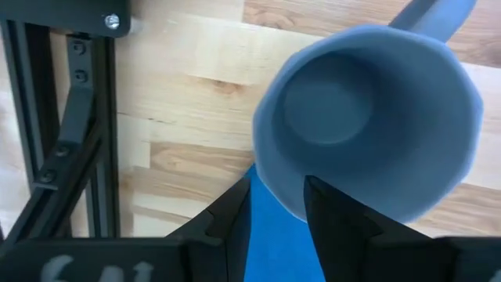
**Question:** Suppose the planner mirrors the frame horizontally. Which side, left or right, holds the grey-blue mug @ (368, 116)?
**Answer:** left

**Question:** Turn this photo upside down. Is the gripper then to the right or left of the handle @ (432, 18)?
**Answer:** right

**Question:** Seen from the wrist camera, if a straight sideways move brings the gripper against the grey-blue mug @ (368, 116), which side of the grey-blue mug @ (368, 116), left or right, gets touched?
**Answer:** left

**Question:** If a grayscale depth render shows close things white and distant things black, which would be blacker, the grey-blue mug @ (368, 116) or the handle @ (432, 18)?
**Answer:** the grey-blue mug

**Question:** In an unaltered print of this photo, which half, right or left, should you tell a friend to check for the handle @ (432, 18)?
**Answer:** right

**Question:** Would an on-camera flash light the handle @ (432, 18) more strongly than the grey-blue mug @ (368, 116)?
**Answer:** yes

